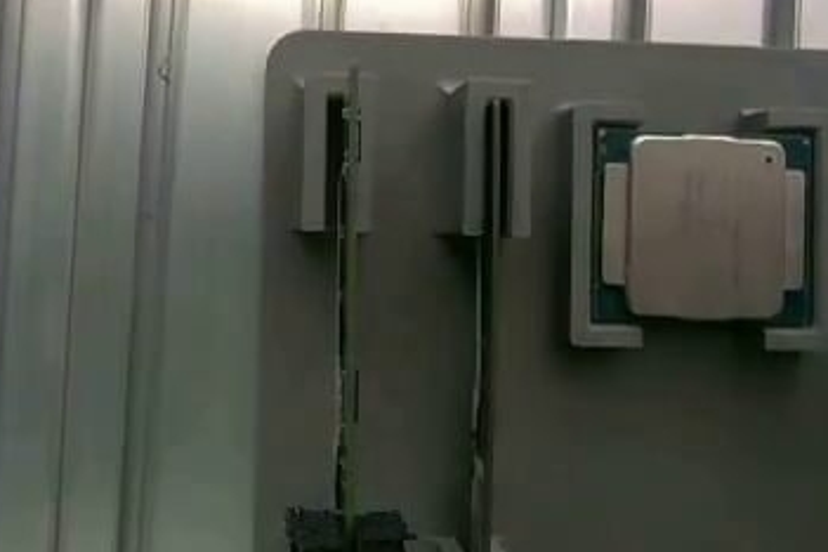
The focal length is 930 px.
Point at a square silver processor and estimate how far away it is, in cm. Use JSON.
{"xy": [706, 230], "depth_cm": 21.7}
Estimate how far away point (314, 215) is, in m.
0.210
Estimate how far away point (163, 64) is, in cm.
23.7
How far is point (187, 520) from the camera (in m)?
0.230
